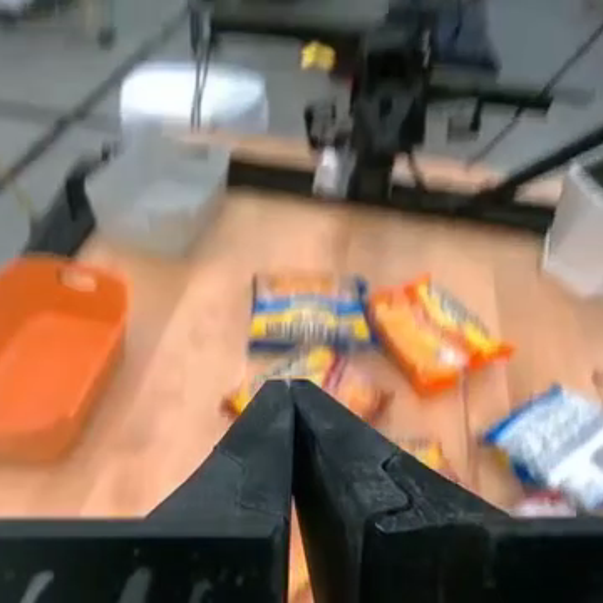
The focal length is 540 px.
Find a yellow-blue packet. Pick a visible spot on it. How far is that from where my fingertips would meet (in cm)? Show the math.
Where the fingertips would meet: at (295, 401), depth ≈ 11.0 cm
Yellow-blue packet: at (305, 302), depth ≈ 60.6 cm
Ahead = object depth - fingertip depth = 60.6 - 11.0 = 49.6 cm
Right of the fingertips ≈ 5.7 cm
Down from the fingertips ≈ -2.4 cm
Total distance = sqrt(ahead^2 + right^2 + down^2) = sqrt(49.6^2 + 5.7^2 + (-2.4)^2) = 50.0 cm
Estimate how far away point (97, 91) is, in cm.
290.5
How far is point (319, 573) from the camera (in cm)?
8.4
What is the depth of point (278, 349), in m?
0.572
